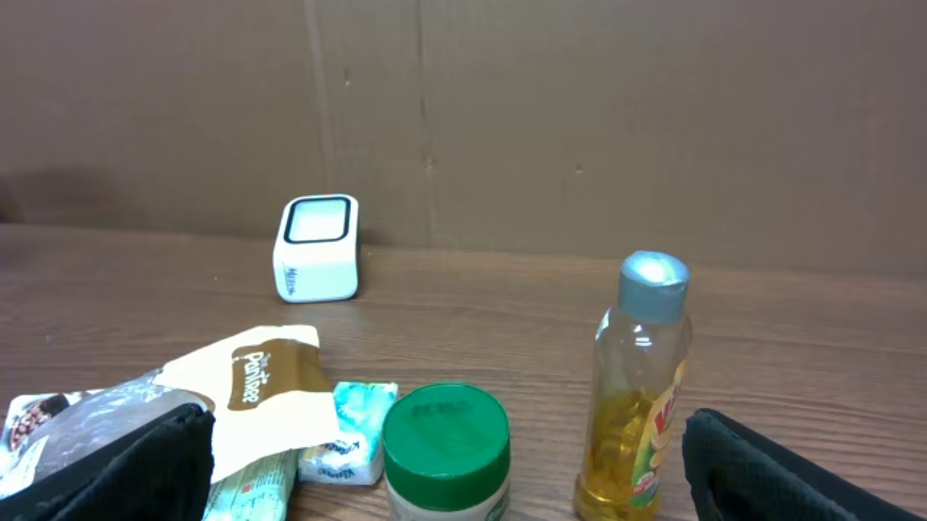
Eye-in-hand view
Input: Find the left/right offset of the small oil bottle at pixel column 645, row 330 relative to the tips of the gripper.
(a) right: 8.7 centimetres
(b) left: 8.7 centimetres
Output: (a)
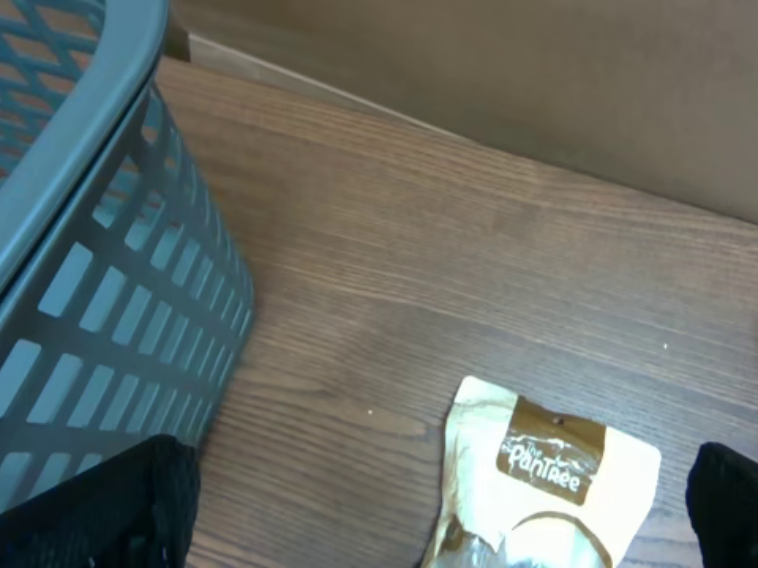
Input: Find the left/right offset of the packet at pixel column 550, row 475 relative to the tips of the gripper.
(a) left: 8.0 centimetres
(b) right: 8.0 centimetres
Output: (b)
